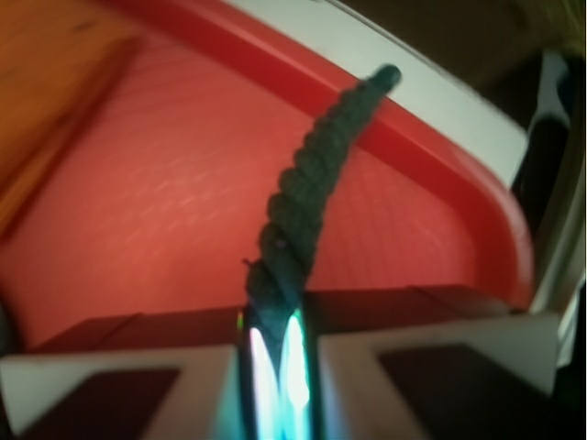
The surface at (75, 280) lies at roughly 12.0 centimeters from the camera.
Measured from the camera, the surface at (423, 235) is 13.7 centimeters away.
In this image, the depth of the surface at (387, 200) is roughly 13.5 centimeters.
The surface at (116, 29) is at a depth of 11.1 centimeters.
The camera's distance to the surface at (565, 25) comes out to 14.5 centimeters.
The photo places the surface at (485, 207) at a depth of 13.0 centimeters.
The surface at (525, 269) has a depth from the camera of 12.8 centimeters.
